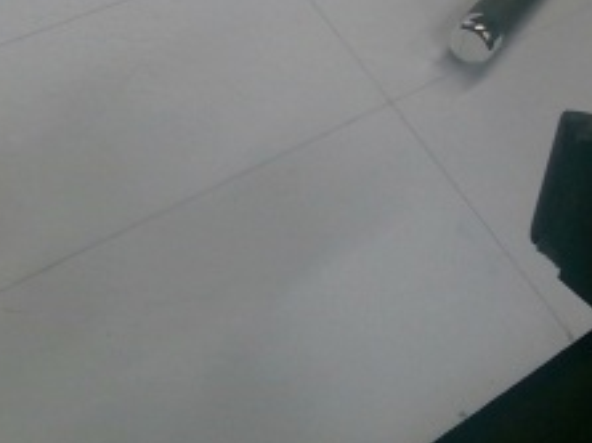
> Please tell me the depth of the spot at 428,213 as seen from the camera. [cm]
~22.2 cm
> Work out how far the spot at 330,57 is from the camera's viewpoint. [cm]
~24.0 cm
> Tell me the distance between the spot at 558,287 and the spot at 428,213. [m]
~0.052 m
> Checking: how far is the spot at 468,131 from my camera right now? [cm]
~23.9 cm
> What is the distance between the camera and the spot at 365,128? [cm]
~23.0 cm
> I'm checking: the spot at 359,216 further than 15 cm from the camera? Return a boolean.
True
